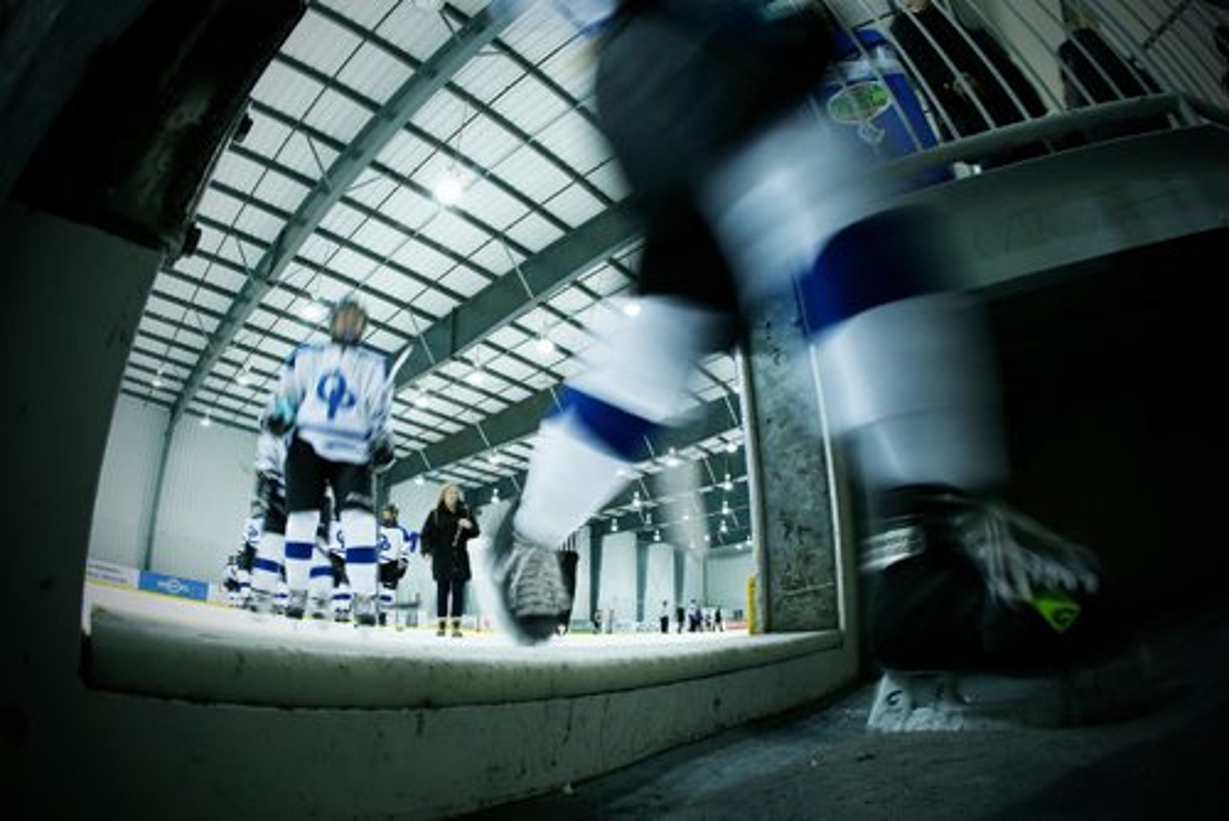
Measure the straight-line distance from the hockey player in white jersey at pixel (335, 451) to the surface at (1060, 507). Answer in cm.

About 362.0 cm.

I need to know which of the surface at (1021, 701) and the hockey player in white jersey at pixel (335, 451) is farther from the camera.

The hockey player in white jersey at pixel (335, 451) lies farther out.

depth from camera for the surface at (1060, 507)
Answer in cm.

303.2 cm or so.

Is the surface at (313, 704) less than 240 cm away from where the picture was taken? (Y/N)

Y

